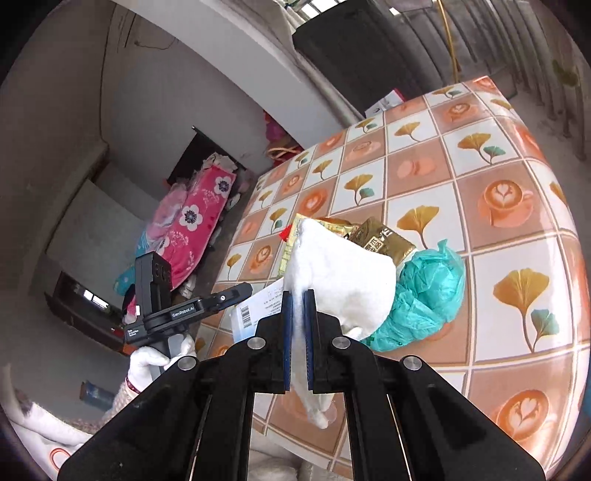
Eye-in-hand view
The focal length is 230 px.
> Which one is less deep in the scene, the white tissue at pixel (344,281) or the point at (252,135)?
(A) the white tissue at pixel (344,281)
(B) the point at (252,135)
(A) the white tissue at pixel (344,281)
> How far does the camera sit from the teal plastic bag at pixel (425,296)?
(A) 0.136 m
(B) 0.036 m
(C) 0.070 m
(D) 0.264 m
(A) 0.136 m
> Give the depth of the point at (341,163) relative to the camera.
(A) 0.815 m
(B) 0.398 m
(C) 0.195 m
(B) 0.398 m
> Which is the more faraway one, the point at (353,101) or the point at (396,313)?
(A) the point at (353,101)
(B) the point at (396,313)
(A) the point at (353,101)
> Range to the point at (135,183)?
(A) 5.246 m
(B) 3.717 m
(B) 3.717 m
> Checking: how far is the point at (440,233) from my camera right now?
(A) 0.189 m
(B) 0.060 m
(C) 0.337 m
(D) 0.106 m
(A) 0.189 m
